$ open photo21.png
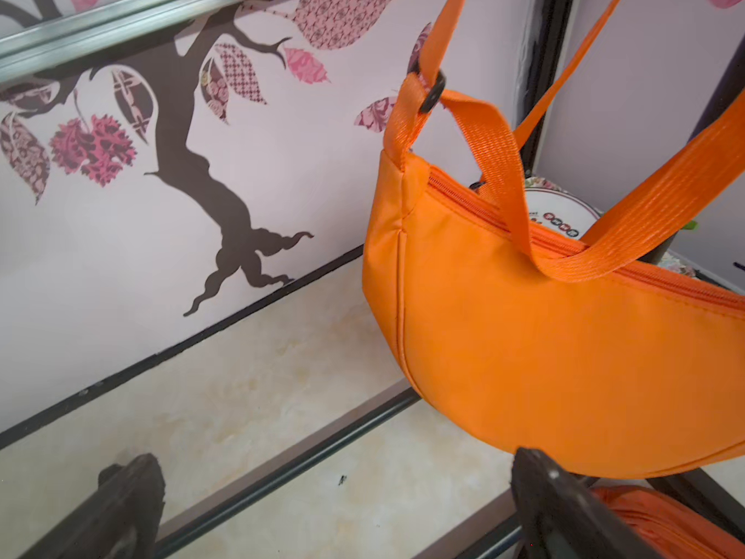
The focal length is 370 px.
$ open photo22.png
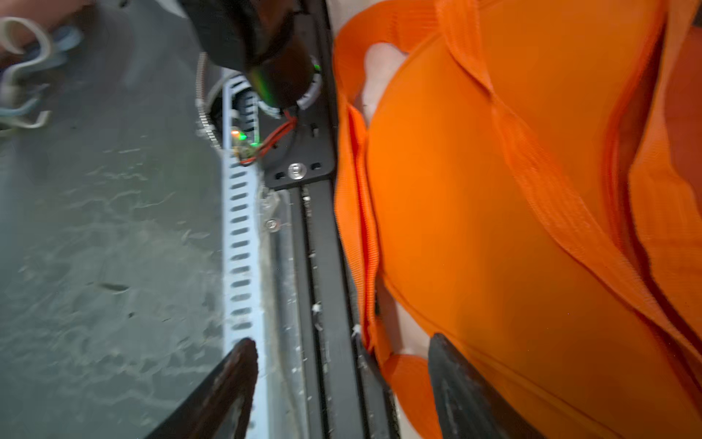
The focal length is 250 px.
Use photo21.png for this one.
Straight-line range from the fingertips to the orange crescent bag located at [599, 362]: 0.25 m.
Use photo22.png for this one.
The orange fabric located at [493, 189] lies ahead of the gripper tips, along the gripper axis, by 0.10 m.
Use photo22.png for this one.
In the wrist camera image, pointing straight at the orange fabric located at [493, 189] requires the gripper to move up.
